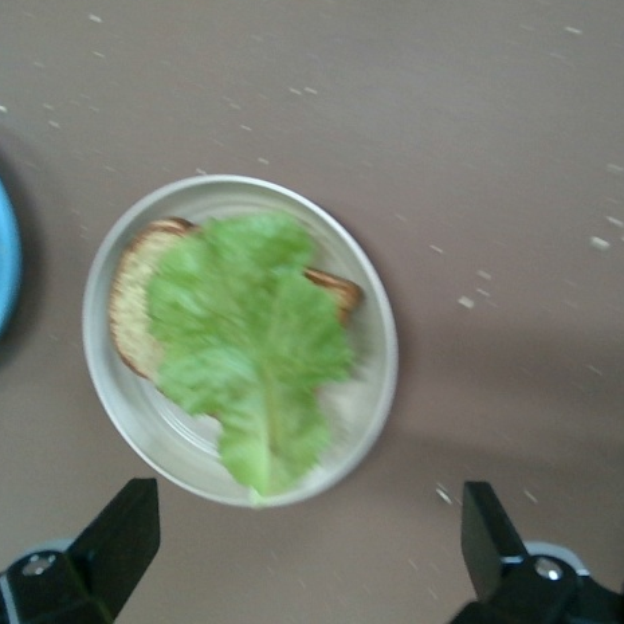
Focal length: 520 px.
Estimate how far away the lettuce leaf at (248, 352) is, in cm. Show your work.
Real span ~ 16.0 cm
Endpoints: (206, 225), (293, 485)
Apparent span = sqrt((293 - 206)**2 + (485 - 225)**2) = 274 px
Distance = focal length * real span / apparent span = 520 * 16.0 / 274 = 30.4 cm
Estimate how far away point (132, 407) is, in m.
0.337
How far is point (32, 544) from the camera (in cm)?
40.1
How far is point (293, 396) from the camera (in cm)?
29.8
